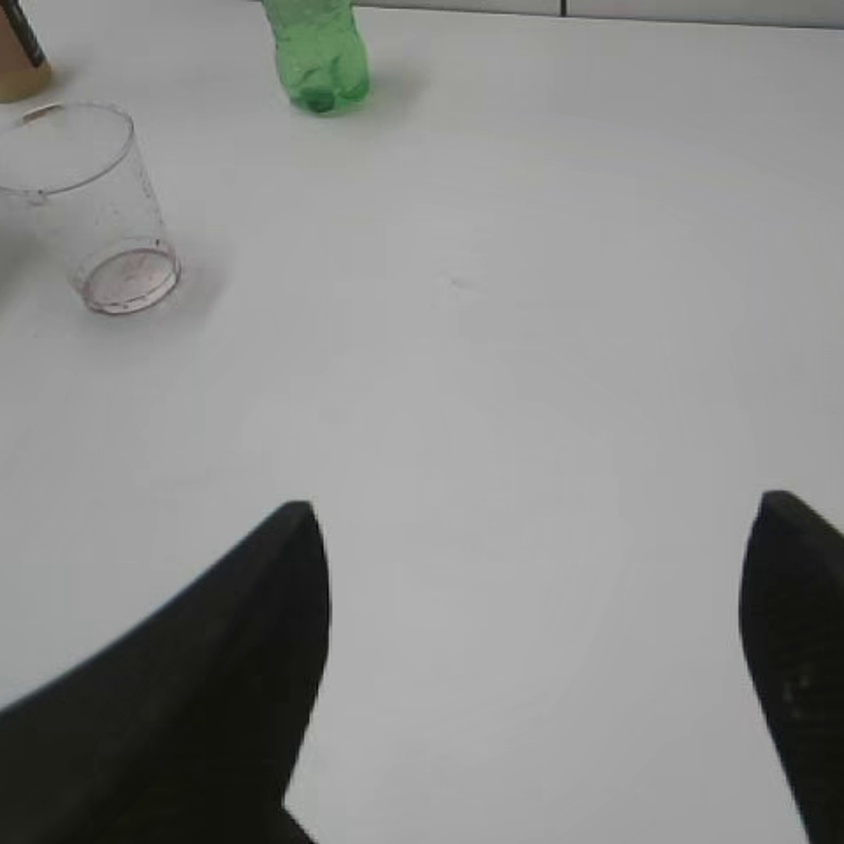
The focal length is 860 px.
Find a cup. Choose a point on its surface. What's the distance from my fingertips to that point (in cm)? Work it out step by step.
Where the fingertips would meet: at (538, 571), depth ≈ 12.1 cm
Cup: at (87, 210), depth ≈ 41.5 cm
Ahead = object depth - fingertip depth = 41.5 - 12.1 = 29.4 cm
Right of the fingertips ≈ -21.8 cm
Down from the fingertips ≈ -11.1 cm
Straight-line distance = sqrt(ahead^2 + right^2 + down^2) = sqrt(29.4^2 + (-21.8)^2 + (-11.1)^2) = 38.2 cm
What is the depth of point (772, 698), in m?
0.112
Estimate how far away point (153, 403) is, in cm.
43.2
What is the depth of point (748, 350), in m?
0.438
